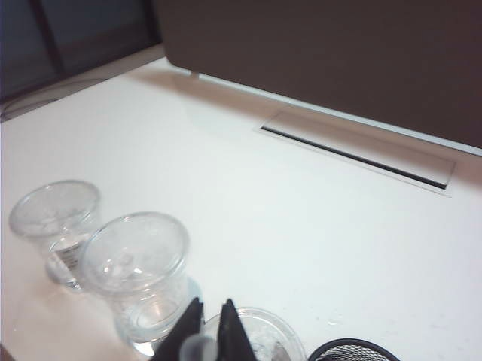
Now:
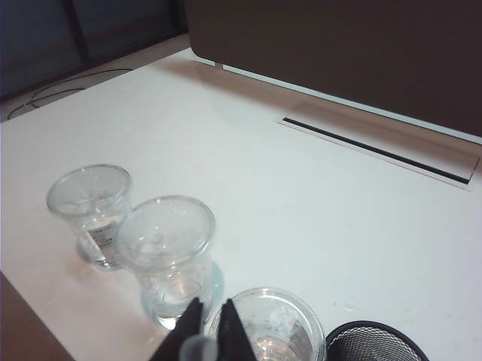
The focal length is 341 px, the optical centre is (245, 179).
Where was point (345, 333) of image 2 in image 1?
[327, 352]
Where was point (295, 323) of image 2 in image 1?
[276, 345]
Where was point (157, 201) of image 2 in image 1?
[126, 219]
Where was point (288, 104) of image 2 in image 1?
[265, 113]
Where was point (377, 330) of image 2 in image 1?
[361, 348]
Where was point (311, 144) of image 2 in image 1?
[290, 153]
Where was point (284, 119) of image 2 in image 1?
[262, 127]
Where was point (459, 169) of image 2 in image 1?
[436, 175]
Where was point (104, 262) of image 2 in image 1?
[74, 283]
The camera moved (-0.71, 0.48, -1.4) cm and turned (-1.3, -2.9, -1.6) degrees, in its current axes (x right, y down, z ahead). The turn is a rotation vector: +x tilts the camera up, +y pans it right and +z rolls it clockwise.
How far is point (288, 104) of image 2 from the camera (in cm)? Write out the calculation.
In image 1: (265, 113)
Lens distortion: small
Without the rotation = (265, 113) rotated by (1.3, 2.9, 1.6) degrees = (284, 105)
Disparity in x = 284 - 288 = -4 px, too small to triangulate
Depth ~ 82.0 cm
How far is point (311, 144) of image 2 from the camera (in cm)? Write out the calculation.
In image 1: (290, 153)
Lens distortion: small
Without the rotation = (290, 153) rotated by (1.3, 2.9, 1.6) degrees = (309, 146)
Disparity in x = 309 - 311 = -2 px, too small to triangulate
Depth ~ 68.5 cm
